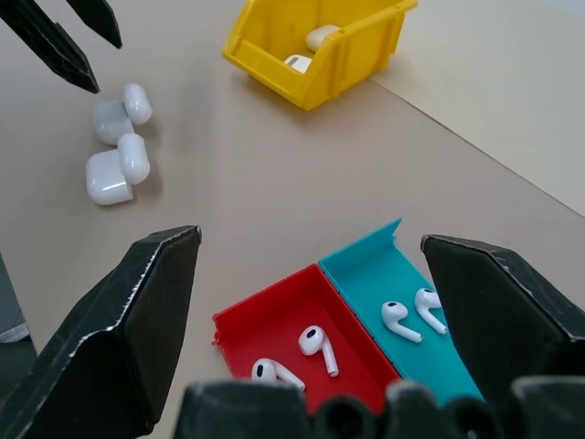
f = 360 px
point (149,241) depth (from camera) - 0.075 m
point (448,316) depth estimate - 0.089 m
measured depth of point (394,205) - 0.290 m
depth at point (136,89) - 0.332 m
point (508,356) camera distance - 0.067 m
